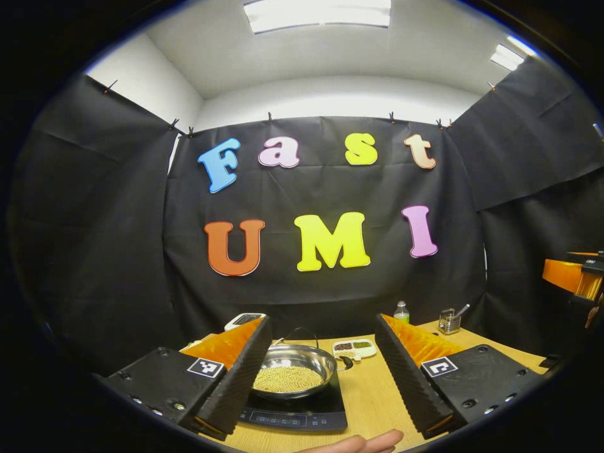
Prompt: pot visible?
Response: yes

